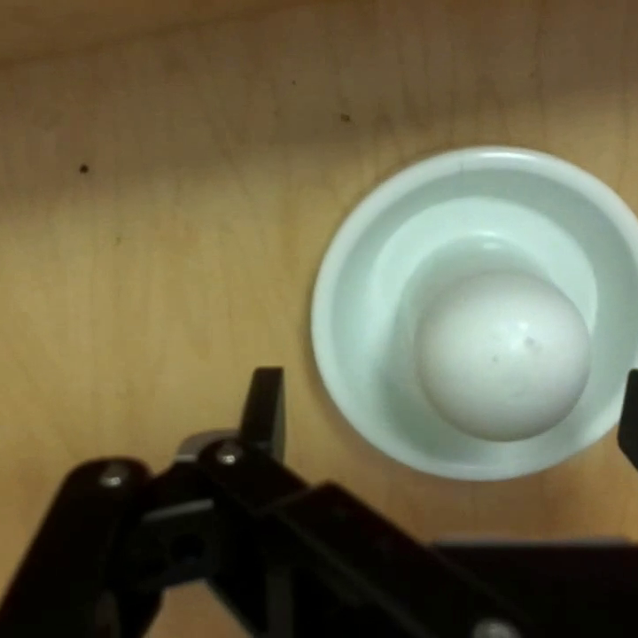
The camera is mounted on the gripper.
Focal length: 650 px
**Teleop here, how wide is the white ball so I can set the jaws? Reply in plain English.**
The span of the white ball from edge to edge is 1.6 inches.

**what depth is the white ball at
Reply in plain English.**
Along the camera's viewing axis, the white ball is 5.8 inches out.

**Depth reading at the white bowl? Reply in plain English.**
In camera coordinates, the white bowl has a depth of 7.6 inches.

